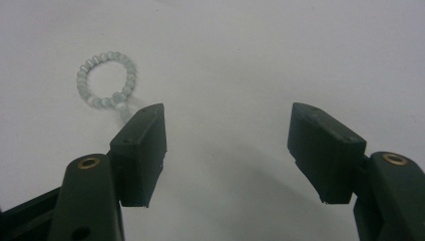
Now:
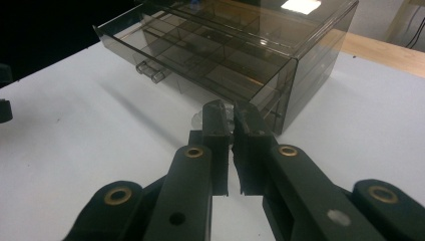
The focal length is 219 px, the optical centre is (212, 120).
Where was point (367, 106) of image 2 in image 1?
out of view
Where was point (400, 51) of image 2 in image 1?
out of view
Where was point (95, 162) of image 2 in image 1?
out of view
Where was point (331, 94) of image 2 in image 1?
out of view
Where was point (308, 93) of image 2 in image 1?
out of view
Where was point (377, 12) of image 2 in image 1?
out of view
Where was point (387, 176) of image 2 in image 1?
out of view
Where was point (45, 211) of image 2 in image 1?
out of view
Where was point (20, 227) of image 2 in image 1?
out of view
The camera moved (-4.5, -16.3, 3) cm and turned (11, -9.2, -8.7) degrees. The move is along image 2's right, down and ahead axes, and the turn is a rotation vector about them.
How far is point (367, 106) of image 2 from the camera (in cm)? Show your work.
In image 1: out of view, so can't triangulate
Depth by eye ≈ 26.7 cm
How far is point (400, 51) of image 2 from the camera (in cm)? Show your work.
In image 1: out of view, so can't triangulate
Depth by eye ≈ 36.3 cm
